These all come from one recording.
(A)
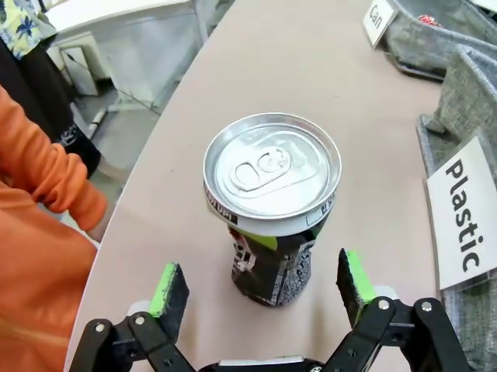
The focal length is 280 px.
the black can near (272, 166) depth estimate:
0.11 m
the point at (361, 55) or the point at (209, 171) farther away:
the point at (361, 55)
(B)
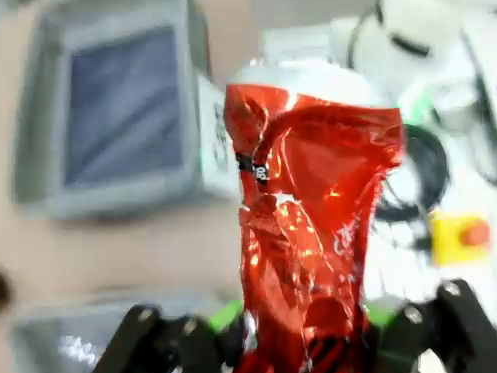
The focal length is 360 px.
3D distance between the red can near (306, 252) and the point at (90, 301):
0.36 m
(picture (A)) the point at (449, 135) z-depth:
0.24 m
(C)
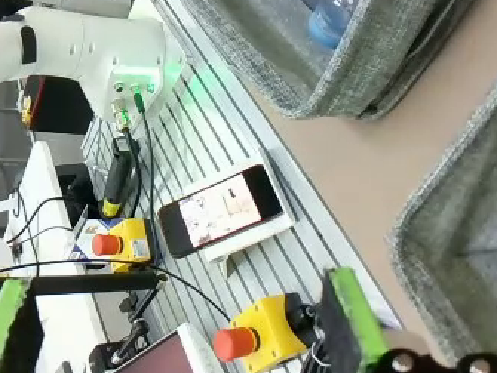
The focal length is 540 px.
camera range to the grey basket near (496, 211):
0.29 m
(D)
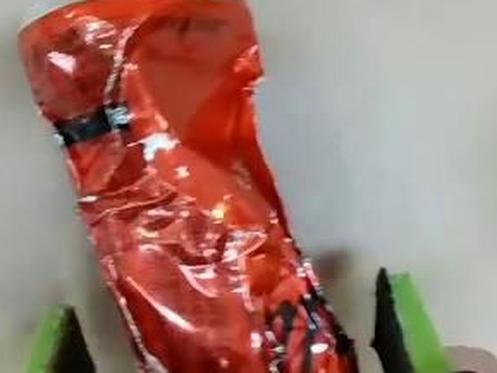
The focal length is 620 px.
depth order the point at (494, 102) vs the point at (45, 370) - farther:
the point at (494, 102)
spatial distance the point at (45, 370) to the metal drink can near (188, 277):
0.03 m
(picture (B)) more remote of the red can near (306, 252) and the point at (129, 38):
the point at (129, 38)
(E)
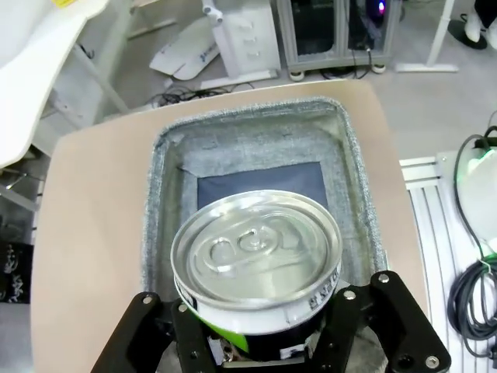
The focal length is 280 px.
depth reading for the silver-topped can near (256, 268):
0.09 m
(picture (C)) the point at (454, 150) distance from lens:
0.24 m
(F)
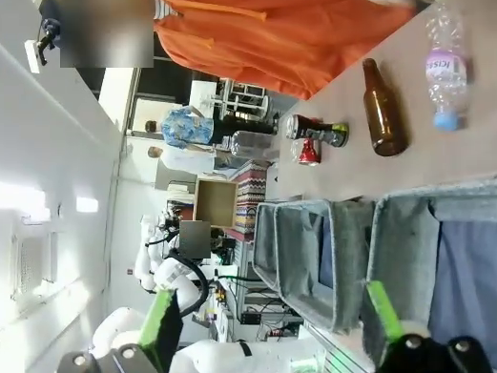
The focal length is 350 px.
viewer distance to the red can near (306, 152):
0.86 m
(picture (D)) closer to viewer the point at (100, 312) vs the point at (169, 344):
the point at (169, 344)
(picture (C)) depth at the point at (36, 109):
2.34 m
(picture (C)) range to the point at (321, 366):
0.58 m
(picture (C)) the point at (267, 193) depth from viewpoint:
0.65 m
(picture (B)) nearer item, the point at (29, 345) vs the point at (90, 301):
the point at (29, 345)
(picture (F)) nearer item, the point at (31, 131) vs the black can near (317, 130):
the black can near (317, 130)
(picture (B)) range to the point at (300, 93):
0.11 m
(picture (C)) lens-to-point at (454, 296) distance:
0.27 m
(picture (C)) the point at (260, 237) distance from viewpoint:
0.64 m
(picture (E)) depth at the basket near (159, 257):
0.28 m
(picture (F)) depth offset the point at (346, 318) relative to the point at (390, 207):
0.08 m
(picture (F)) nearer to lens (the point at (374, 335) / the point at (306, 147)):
the point at (374, 335)
